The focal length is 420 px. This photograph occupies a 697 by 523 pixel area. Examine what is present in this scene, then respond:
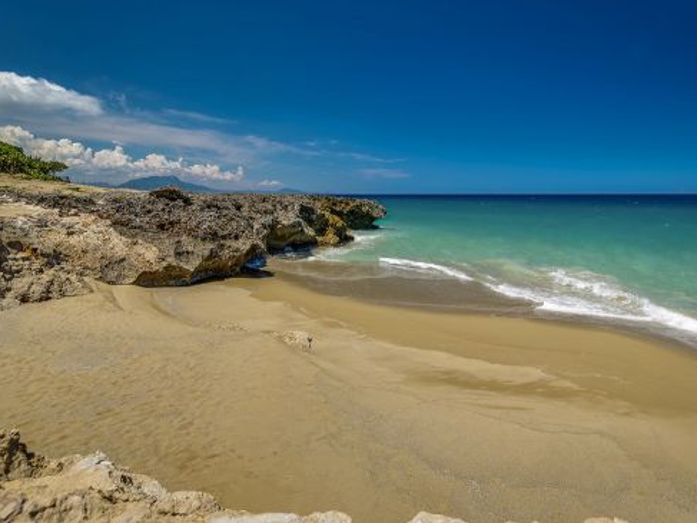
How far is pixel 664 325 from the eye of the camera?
11.9m

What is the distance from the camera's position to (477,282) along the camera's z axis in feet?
58.2

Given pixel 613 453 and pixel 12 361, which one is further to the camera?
pixel 12 361

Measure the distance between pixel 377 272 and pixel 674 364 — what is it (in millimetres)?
12436

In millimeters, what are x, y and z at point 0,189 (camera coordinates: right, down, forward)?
(-21781, -4486, 27427)

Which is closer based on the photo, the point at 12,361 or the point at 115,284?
the point at 12,361

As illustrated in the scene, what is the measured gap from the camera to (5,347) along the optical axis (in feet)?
26.0

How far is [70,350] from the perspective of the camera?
26.5ft

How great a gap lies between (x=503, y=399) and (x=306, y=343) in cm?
420

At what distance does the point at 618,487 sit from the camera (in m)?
5.11

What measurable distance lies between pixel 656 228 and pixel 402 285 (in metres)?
40.3

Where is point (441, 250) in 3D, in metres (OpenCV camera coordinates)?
(6.38, -0.77, 28.21)

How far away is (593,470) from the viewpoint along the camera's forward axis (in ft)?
17.7

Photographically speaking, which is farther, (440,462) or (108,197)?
(108,197)

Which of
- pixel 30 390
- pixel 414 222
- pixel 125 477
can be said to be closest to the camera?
pixel 125 477

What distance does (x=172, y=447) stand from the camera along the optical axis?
5533mm

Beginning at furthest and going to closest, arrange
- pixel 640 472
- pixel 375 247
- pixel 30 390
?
pixel 375 247 > pixel 30 390 > pixel 640 472

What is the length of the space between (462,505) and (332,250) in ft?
79.9

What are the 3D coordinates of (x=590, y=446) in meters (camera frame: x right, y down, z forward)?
(3.51, 2.68, 5.88)

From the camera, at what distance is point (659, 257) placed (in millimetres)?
23688

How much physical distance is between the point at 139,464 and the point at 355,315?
794 cm

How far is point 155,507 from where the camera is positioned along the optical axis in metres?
3.20

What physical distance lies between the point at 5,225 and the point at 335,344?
10.8m
